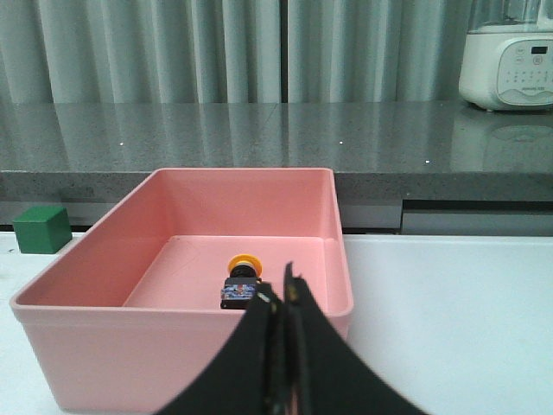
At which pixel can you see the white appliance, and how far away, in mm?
column 507, row 54, 853 millimetres
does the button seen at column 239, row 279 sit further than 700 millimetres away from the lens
no
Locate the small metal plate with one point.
not in the image
